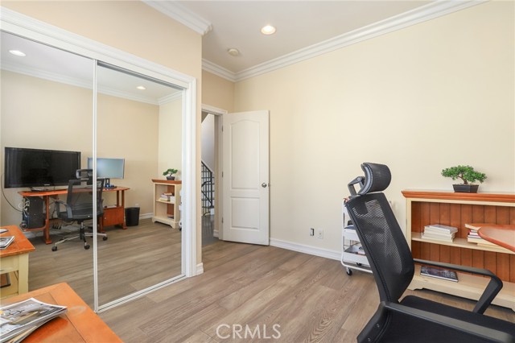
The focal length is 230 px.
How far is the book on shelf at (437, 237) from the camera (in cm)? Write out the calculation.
Edge pixels: (421, 236), (453, 238)
True size ≈ 32.2 cm
Size in pixels = √((453 − 421)² + (238 − 236)²) = 32 px
Distance from the camera = focal length × true size / size in pixels = 230 × 32.2 / 32 = 231.4 cm
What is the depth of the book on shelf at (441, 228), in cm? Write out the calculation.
Edge pixels: (424, 227), (457, 230)
True size ≈ 33.2 cm
Size in pixels = √((457 − 424)² + (230 − 227)²) = 33 px
Distance from the camera = focal length × true size / size in pixels = 230 × 33.2 / 33 = 231.4 cm
